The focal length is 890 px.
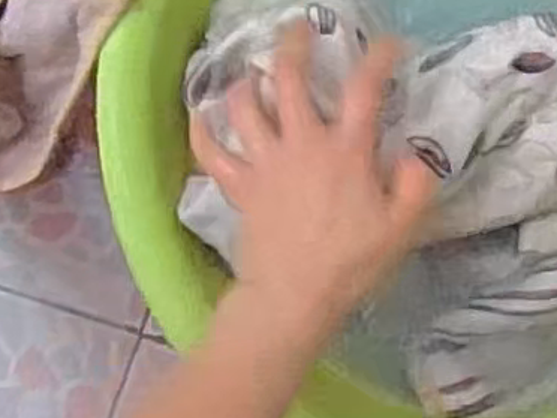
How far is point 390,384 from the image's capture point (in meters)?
0.564

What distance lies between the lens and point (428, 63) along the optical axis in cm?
54.2

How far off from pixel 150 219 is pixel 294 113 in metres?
0.126

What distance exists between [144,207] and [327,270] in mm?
161

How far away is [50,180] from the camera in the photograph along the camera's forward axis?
0.751 metres

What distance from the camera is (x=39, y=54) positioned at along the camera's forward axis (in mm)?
577

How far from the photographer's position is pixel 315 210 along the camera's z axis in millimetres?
442

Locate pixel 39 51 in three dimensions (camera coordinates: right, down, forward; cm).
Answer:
(-13.9, -9.6, 57.7)

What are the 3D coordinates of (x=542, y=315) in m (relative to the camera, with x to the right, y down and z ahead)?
(0.173, 0.070, 0.564)

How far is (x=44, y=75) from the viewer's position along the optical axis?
0.589m

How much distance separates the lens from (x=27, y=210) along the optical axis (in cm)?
75.0

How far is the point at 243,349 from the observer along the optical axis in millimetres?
397

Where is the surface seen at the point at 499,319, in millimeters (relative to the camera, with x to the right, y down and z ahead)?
(144, 72, 565)

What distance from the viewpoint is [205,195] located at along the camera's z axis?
0.528m
